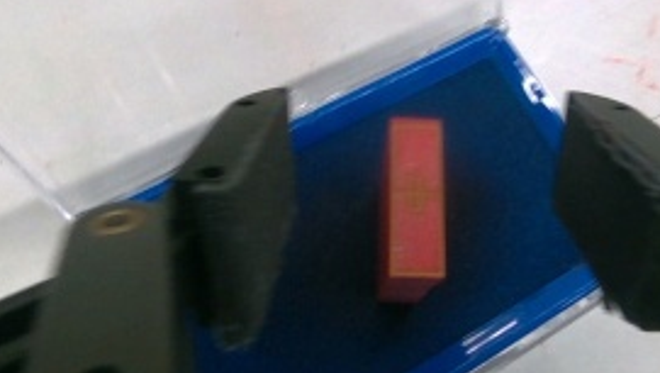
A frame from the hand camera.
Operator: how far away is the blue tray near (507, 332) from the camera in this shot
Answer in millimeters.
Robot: 132 millimeters.
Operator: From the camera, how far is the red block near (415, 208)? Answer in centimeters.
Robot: 10.9 centimeters.
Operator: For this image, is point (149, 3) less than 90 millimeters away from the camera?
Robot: No.
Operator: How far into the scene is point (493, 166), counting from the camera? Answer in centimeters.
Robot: 14.8 centimeters.
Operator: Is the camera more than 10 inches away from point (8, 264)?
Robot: No.
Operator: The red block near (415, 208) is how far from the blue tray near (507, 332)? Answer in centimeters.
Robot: 4.9 centimeters.
